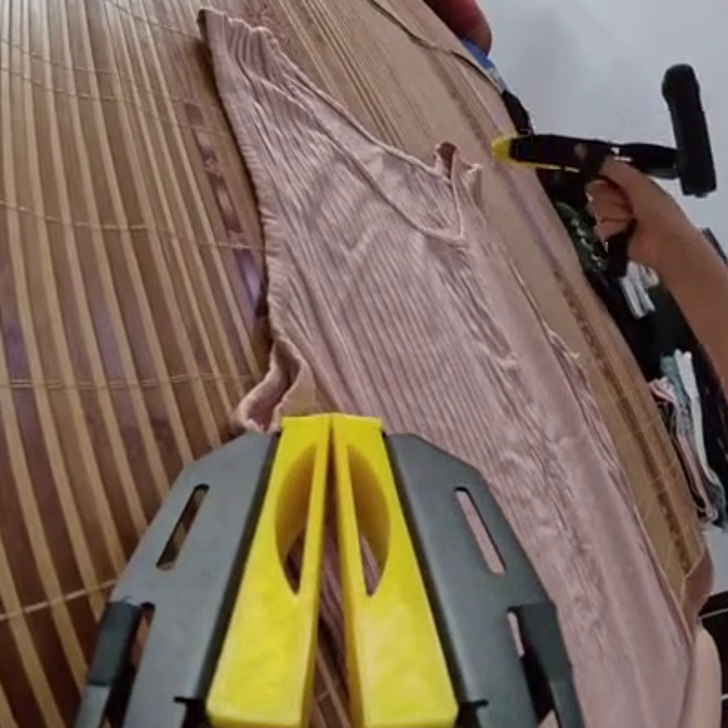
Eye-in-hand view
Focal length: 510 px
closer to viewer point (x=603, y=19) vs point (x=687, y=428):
point (x=687, y=428)
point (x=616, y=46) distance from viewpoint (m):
3.12
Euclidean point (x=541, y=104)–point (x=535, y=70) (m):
0.29
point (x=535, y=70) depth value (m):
3.50
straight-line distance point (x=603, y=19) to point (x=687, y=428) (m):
3.57
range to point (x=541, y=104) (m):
3.53
